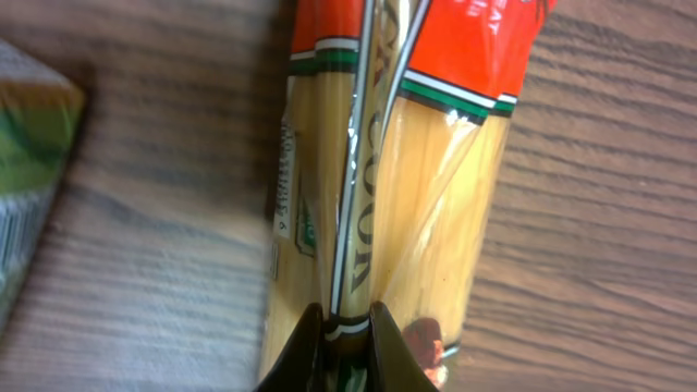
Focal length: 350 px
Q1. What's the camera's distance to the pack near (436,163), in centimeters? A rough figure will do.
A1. 10 cm

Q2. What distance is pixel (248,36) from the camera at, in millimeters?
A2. 105 mm

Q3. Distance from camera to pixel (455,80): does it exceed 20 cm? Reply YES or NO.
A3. NO

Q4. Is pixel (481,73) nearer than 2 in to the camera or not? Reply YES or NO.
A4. NO

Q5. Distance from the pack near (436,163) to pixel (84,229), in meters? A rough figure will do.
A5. 0.11 m

